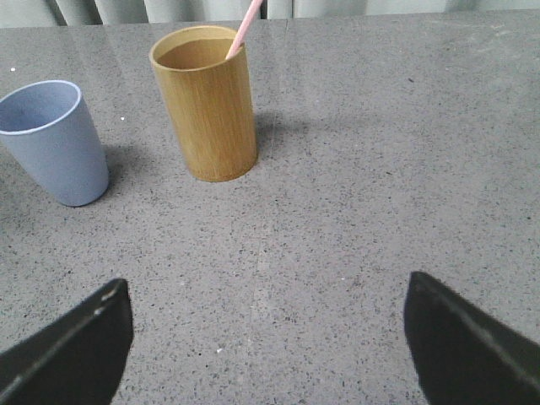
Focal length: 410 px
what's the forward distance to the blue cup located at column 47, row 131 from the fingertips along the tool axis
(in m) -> 0.238 m
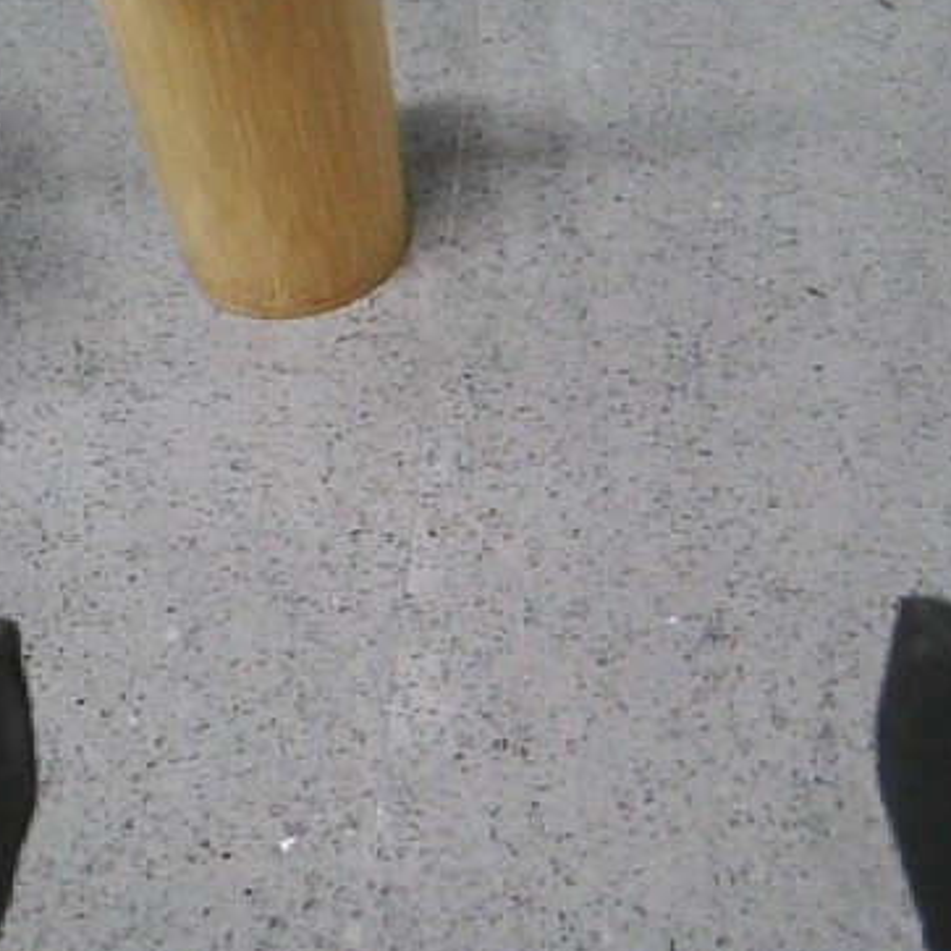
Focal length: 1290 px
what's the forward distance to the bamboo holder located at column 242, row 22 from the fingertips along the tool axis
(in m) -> 0.252 m
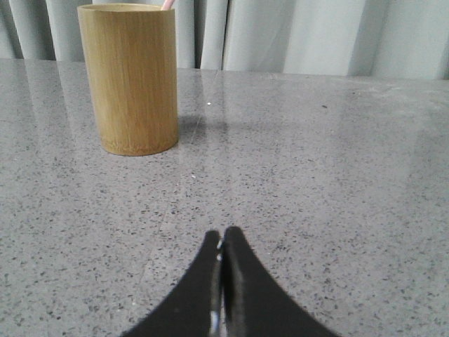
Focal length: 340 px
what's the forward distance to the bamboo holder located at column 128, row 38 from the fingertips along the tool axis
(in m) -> 0.198 m
